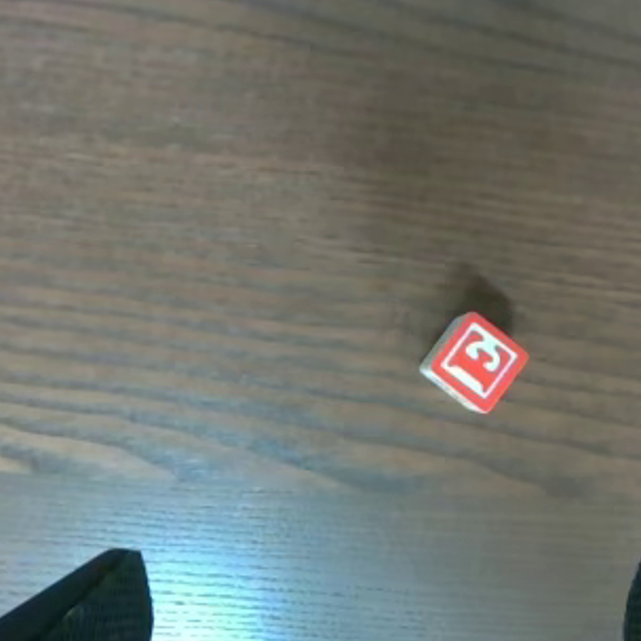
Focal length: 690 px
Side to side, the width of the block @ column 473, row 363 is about 0.033 meters.
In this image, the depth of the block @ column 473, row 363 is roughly 0.271 meters.
